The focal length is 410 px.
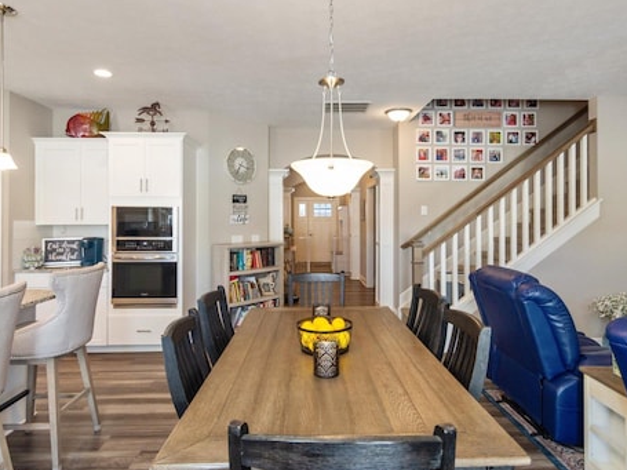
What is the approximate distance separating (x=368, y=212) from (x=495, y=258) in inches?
130

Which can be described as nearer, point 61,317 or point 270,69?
point 61,317

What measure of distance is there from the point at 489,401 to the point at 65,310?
9.46 ft

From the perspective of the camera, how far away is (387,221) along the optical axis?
17.9 feet

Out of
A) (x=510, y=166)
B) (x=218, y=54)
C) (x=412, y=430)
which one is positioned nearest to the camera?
(x=412, y=430)

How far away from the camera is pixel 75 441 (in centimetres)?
262

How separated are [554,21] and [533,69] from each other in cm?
88

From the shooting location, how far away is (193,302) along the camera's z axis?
4686 mm

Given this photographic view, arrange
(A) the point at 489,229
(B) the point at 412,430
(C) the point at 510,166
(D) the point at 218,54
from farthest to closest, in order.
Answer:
(C) the point at 510,166 → (A) the point at 489,229 → (D) the point at 218,54 → (B) the point at 412,430

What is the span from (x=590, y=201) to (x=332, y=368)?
3875 millimetres

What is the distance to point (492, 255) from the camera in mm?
4151

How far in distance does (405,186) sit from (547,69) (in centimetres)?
211

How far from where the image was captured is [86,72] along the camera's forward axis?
3.41 m

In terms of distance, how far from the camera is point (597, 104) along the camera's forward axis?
411 cm

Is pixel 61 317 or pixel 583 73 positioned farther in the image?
pixel 583 73

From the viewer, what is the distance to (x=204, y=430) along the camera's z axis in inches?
47.0

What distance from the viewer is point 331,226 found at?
10989 millimetres

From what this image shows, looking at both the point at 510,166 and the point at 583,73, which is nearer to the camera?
the point at 583,73

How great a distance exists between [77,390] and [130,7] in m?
2.87

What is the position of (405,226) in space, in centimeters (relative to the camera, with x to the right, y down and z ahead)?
(117, -11, 513)

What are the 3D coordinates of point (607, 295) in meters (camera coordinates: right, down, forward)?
(3.03, 0.62, 4.20)

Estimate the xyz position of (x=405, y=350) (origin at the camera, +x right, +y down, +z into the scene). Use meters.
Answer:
(0.43, 0.53, 1.91)

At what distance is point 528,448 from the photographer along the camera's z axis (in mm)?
2444
